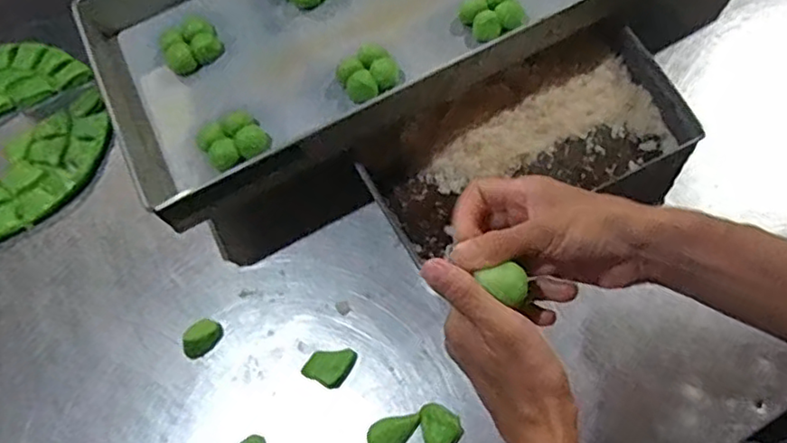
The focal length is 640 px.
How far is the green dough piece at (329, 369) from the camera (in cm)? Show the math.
Edges: (301, 368), (353, 368)
Actual size: about 5.4 cm
Size in pixels = 353 - 301 = 52 px
Depth = focal length * actual size / size in pixels = 640 * 5.4 / 52 = 66.5 cm
